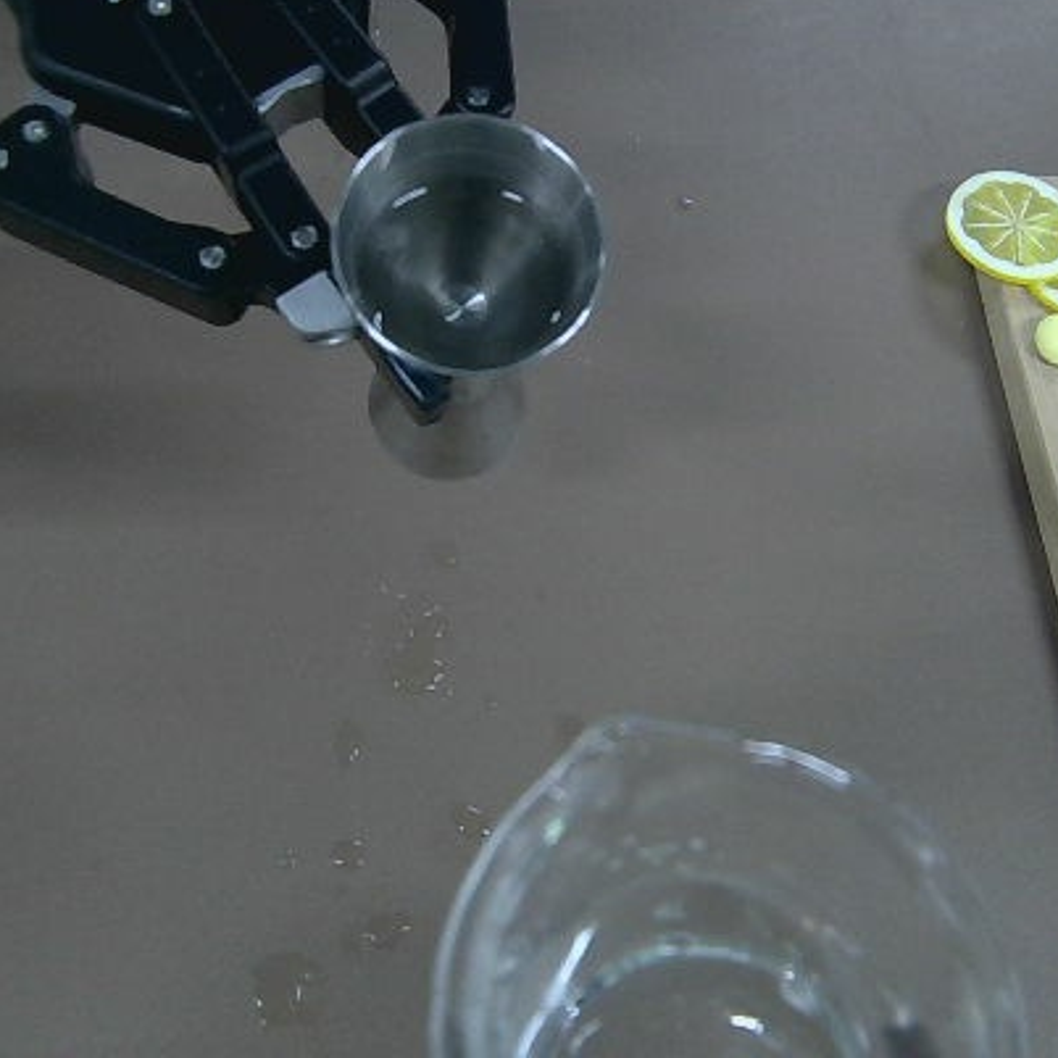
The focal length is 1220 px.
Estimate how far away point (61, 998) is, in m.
0.372
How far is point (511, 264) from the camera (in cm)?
22.5
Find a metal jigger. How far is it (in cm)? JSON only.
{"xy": [467, 248], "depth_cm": 22.7}
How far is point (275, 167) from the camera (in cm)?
24.9
